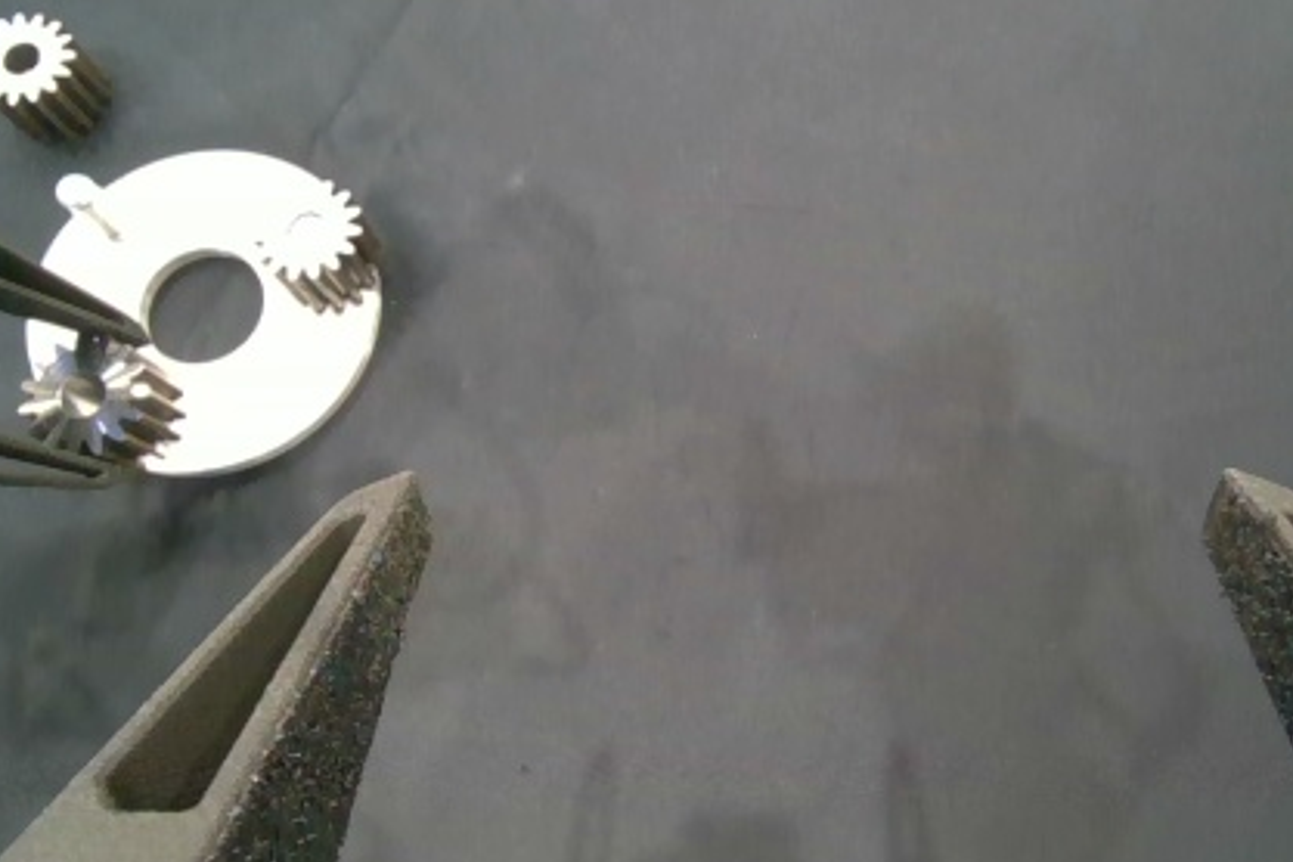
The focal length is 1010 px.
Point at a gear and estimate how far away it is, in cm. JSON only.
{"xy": [320, 255], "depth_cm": 38.9}
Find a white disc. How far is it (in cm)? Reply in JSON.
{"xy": [190, 209], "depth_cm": 41.3}
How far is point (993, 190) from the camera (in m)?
0.418
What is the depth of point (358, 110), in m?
0.430
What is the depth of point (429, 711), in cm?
36.9
